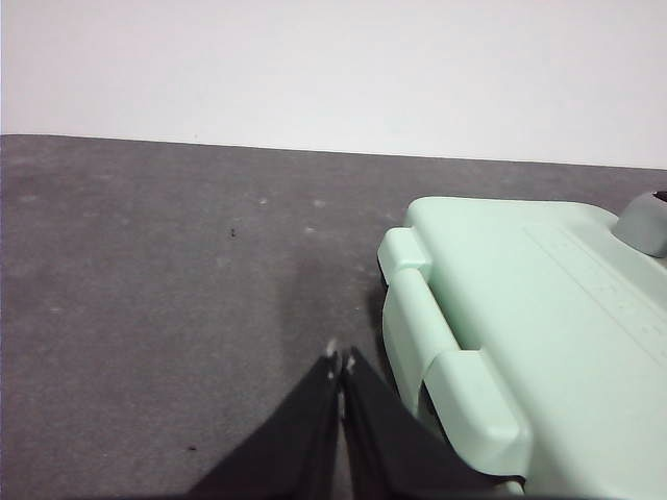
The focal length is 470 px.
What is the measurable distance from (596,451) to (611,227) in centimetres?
21.5

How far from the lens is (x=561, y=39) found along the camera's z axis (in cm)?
68.9

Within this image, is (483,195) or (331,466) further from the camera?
(483,195)

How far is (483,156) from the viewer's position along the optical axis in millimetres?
766

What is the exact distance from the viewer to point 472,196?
612mm

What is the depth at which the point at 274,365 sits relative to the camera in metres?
0.310

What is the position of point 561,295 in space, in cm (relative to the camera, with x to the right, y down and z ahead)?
(11.5, 2.3, 24.9)

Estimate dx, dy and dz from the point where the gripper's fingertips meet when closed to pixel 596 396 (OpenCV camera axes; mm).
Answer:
(99, 27, 63)

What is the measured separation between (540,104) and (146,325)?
66.1 cm

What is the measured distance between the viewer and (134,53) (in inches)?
24.56

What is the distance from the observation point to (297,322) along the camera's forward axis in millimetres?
351

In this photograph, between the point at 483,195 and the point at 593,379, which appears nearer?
the point at 593,379

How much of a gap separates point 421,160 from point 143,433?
1.884 feet

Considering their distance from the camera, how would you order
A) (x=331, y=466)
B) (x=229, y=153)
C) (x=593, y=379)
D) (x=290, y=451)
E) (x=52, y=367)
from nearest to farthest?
(x=290, y=451) < (x=331, y=466) < (x=593, y=379) < (x=52, y=367) < (x=229, y=153)

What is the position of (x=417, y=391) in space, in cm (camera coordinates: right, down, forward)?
(3.7, 6.9, 23.2)

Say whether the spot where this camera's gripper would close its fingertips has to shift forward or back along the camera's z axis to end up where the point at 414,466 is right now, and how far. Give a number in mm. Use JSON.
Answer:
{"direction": "back", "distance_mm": 53}

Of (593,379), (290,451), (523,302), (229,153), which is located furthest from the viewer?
(229,153)

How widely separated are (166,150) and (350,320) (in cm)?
43.3

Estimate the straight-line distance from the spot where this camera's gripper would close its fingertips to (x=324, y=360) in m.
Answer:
0.015

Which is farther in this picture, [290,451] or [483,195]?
[483,195]

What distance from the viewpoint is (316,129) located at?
27.90 inches

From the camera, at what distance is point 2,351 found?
0.297 m

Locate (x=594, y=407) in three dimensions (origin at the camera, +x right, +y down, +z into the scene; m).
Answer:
(0.096, 0.060, 0.180)

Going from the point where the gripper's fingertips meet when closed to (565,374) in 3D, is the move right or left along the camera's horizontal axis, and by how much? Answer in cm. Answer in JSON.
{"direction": "right", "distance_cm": 9.1}

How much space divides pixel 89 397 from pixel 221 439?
0.083m

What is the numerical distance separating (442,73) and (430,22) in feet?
0.234

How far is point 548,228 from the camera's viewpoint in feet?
1.064
